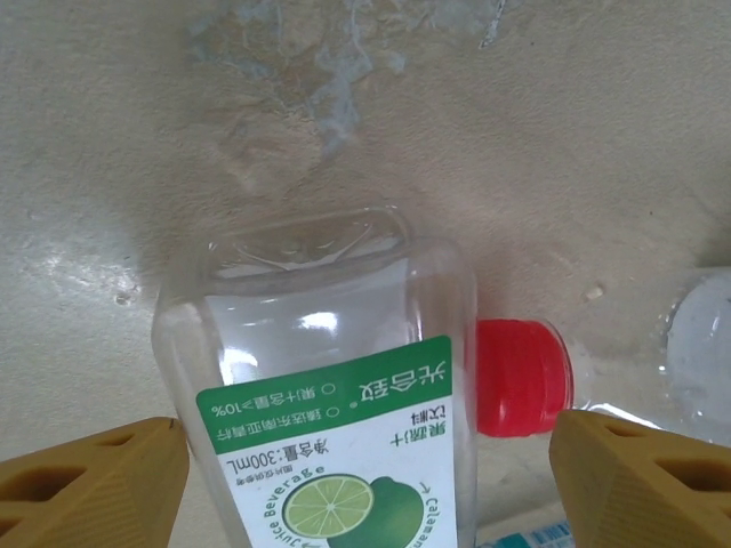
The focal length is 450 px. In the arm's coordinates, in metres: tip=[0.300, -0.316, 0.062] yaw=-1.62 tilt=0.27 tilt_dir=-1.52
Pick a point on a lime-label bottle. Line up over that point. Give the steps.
Lime-label bottle: at (331, 377)
Going straight down, the gripper lands at: (361, 425)
Error right in the picture ≈ -0.007 m
Error up in the picture ≈ 0.014 m
Picture right, in the arm's axes = (cos(yaw), sin(yaw)) = (cos(-1.62), sin(-1.62)) = (-0.049, -0.999)
Picture up, in the arm's axes = (-sin(yaw), cos(yaw)) = (0.999, -0.049)
Move = error right × picture right + error up × picture up = -0.007 × (-0.049, -0.999) + 0.014 × (0.999, -0.049) = (0.014, 0.006) m
Target = tip + move = (0.300, -0.316) + (0.014, 0.006) = (0.314, -0.310) m
Length of the move = √(0.014² + 0.006²) = 0.015 m
Lined up before moving (within 0.02 m)? 0.015 < 0.02, so yes
